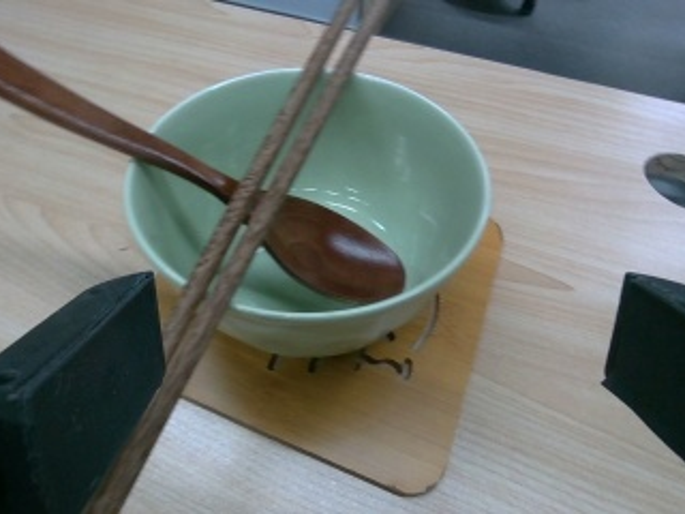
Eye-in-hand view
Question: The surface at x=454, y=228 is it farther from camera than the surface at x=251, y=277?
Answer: no

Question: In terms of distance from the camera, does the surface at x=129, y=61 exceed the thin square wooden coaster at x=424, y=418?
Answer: yes

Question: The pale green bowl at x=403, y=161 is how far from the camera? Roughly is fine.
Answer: 8 inches

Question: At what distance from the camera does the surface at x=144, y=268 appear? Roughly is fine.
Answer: 8 inches

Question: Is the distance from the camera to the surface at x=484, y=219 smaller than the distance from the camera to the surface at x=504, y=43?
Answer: yes

